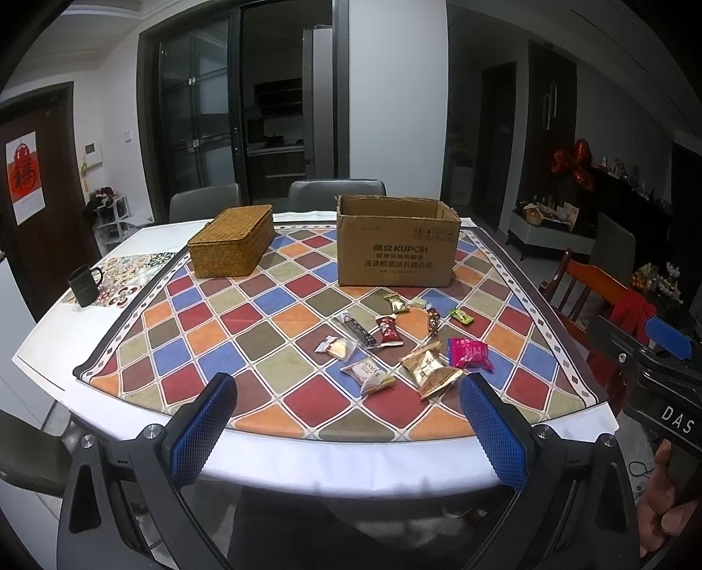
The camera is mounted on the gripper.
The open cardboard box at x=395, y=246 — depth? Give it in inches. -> I'd say 19.3 in.
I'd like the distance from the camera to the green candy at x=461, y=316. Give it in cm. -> Roughly 45.5 cm from the viewpoint.
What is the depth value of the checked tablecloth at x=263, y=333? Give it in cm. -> The depth is 43.9 cm.
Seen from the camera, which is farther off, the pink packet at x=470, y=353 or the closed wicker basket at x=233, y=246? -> Probably the closed wicker basket.
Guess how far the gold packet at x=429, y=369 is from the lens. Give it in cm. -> About 33.8 cm from the camera.
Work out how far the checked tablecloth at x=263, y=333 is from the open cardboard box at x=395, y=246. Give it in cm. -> About 28.3 cm apart.
